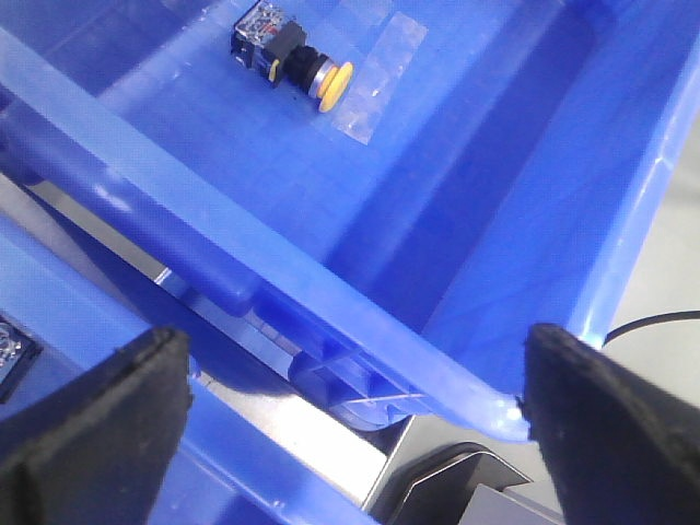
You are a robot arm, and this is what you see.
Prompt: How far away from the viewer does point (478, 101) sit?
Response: About 43.3 centimetres.

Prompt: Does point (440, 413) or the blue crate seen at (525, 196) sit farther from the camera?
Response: The blue crate seen at (525, 196).

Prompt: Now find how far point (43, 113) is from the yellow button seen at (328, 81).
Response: About 22.0 centimetres.

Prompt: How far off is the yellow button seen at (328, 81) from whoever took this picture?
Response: About 36.9 centimetres.

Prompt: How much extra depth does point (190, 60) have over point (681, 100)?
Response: About 12.3 centimetres.

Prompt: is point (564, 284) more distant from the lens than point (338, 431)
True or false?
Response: False.

